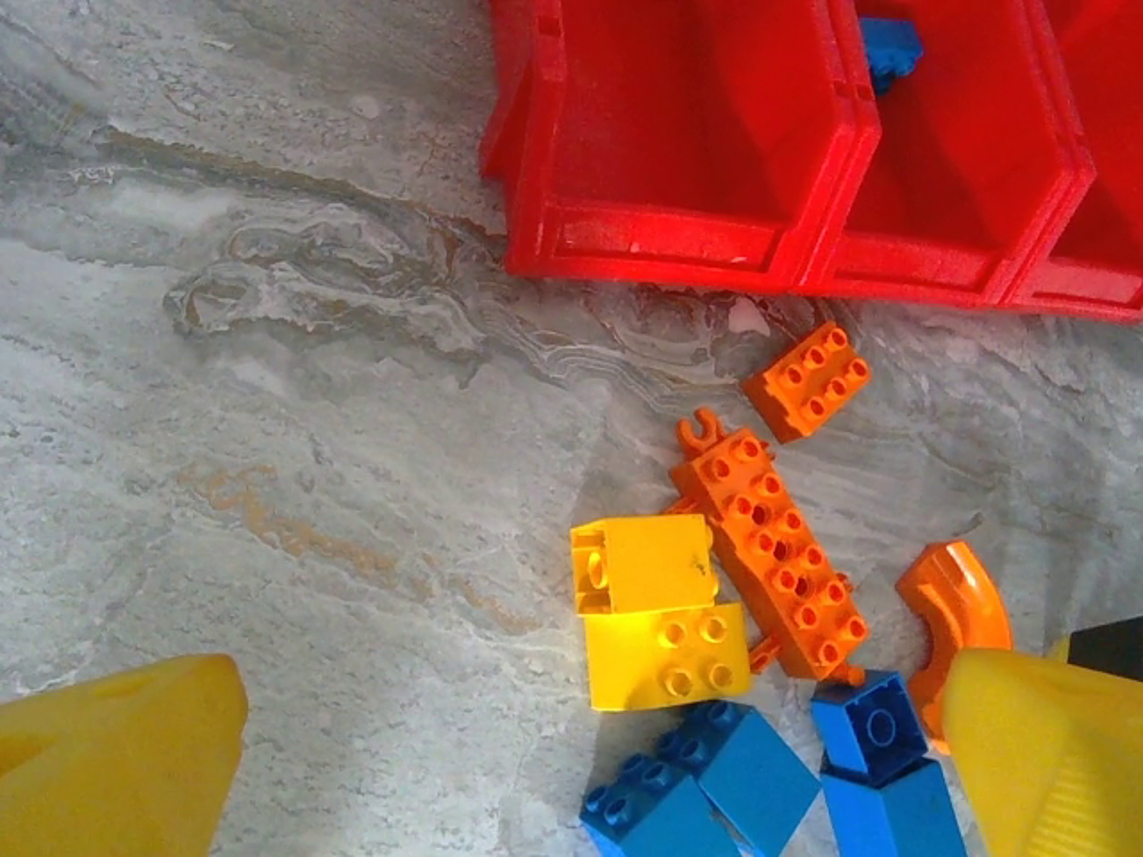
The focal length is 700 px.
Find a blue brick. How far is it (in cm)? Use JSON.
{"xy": [740, 759], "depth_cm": 22.7}
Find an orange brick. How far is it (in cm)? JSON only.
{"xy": [795, 393], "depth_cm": 28.9}
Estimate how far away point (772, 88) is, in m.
0.278
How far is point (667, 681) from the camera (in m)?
0.233
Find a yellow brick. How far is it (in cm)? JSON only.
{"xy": [645, 563], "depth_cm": 23.1}
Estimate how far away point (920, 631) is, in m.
0.307
